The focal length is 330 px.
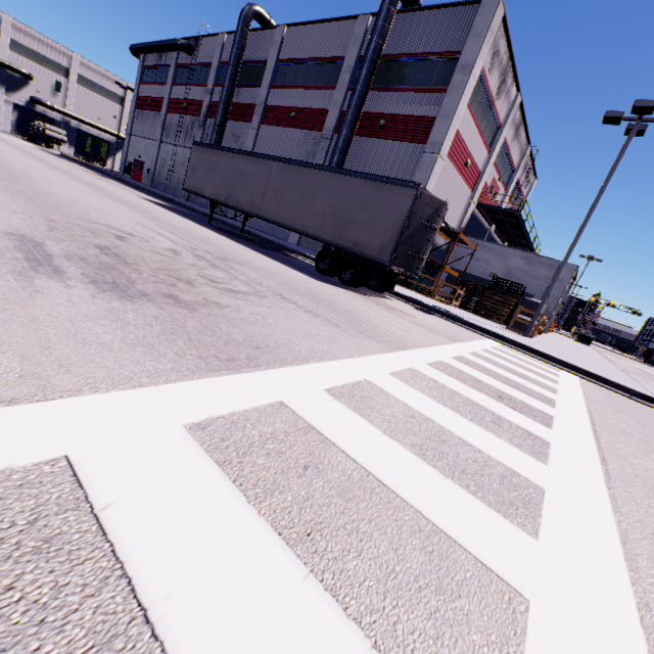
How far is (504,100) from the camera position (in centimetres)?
2186

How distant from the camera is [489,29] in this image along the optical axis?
653 inches

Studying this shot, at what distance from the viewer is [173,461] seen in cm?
168

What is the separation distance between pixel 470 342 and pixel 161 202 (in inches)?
818

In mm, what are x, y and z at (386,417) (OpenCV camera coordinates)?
(551, 833, 3014)

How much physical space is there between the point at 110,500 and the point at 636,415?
10249mm

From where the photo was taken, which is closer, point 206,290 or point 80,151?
point 206,290

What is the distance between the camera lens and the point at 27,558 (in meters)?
1.09

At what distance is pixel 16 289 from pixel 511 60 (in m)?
27.3

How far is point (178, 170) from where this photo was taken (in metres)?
33.9

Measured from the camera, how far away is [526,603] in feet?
5.28

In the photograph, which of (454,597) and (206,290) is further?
(206,290)

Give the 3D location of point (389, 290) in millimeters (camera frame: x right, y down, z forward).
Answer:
(2643, -1525, 13750)

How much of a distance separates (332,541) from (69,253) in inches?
192

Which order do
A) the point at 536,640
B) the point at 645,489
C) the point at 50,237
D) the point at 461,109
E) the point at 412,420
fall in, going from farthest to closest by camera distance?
the point at 461,109 → the point at 50,237 → the point at 645,489 → the point at 412,420 → the point at 536,640

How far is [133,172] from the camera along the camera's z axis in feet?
132

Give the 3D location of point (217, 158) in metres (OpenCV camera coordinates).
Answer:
(-5.93, -9.08, 17.66)

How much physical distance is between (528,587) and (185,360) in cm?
268

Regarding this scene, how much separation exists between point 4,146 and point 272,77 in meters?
18.6

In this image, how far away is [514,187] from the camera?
3219 cm

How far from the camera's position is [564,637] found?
1.50 metres

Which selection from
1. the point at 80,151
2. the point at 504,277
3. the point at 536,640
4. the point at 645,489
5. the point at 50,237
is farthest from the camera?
the point at 80,151

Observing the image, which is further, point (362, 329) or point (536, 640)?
point (362, 329)
